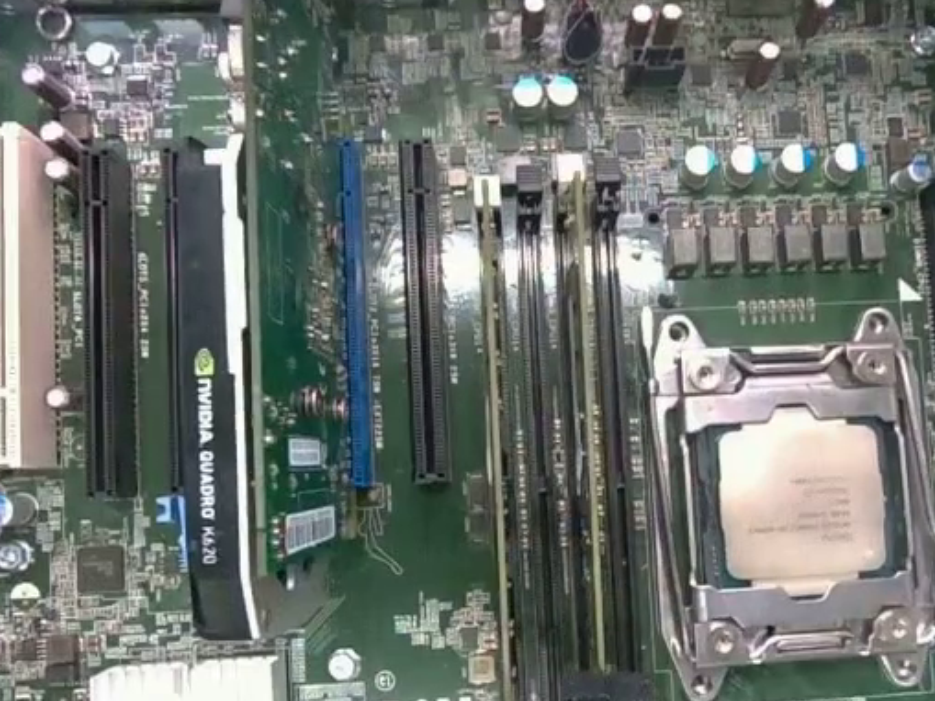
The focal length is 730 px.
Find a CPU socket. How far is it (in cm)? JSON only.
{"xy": [799, 544], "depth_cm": 18.9}
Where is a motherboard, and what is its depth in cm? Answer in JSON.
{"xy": [496, 349], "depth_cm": 19.3}
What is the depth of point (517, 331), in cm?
19.5
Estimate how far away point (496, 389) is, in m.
0.192
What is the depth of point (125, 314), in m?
0.189
